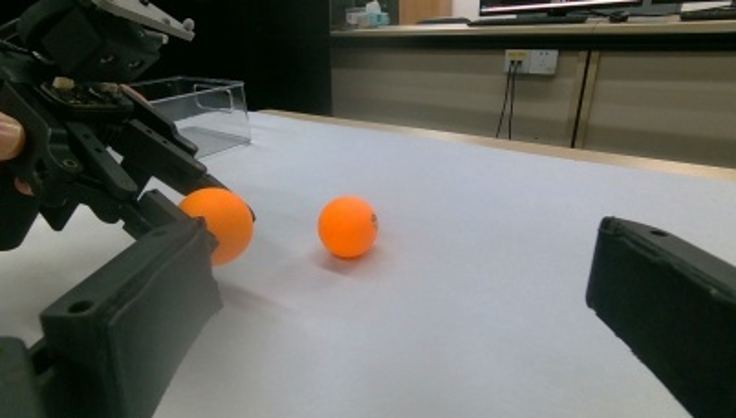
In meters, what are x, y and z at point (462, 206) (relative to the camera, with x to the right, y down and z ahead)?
(0.077, -0.002, 0.326)

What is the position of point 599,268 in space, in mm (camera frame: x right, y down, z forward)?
(46, 12, 80)

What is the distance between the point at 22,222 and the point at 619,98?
1515mm

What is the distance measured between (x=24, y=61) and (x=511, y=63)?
4.750 feet

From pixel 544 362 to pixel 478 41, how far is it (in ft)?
4.826

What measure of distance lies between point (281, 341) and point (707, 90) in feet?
4.824

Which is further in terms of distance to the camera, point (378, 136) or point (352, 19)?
point (352, 19)

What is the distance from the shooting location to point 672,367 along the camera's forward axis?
0.210 feet

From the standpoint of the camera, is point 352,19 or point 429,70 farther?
point 352,19

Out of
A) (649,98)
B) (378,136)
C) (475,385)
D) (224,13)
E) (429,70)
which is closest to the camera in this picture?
(475,385)

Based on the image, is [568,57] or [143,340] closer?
[143,340]

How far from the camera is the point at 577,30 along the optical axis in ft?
4.075

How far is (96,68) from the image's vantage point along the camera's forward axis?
18.7 centimetres

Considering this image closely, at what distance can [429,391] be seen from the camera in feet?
0.564

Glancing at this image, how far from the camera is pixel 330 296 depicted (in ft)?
0.761

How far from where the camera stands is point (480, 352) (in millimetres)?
189

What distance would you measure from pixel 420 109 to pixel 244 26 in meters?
0.817

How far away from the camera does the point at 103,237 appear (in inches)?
12.06

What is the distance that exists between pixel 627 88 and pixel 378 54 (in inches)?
36.83

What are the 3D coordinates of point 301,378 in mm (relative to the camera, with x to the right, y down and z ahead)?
(-30, 77, 181)

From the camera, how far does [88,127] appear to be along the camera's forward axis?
0.198 m

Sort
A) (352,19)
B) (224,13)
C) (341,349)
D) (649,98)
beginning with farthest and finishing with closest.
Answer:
(352,19), (649,98), (224,13), (341,349)

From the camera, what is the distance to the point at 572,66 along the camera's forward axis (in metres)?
1.322
